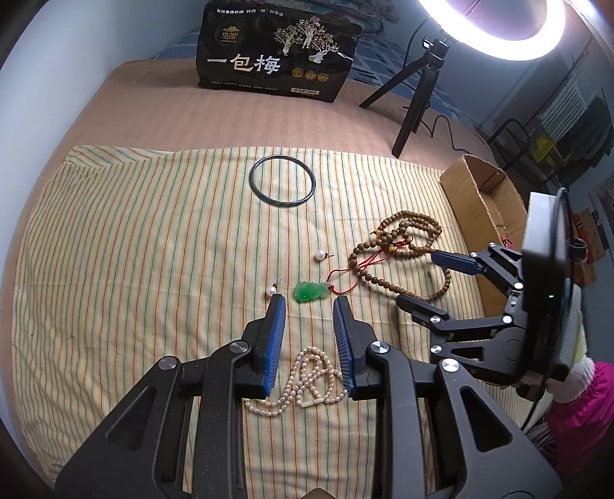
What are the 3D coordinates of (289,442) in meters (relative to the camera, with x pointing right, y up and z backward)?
(-0.014, -0.159, -0.137)

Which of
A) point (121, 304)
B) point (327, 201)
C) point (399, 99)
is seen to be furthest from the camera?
point (399, 99)

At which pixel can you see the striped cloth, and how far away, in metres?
[115, 230], 0.166 metres

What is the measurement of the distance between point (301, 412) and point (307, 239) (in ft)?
0.50

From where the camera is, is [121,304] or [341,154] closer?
[121,304]

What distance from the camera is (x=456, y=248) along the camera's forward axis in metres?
0.27

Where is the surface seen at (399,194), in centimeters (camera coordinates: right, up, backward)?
(11.7, 6.0, -28.1)

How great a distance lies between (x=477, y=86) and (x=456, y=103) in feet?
0.88

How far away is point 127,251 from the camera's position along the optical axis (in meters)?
0.16

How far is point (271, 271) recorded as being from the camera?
19.7 centimetres

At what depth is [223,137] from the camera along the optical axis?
253 millimetres

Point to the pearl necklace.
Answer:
(303, 380)

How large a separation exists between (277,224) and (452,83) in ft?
6.40

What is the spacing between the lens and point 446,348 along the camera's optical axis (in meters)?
0.13

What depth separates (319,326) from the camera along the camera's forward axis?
0.19m

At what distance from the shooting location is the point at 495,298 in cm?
22.3

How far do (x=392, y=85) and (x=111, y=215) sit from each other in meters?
0.43

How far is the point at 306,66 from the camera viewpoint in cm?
28.4

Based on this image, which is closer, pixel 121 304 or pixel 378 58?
pixel 121 304
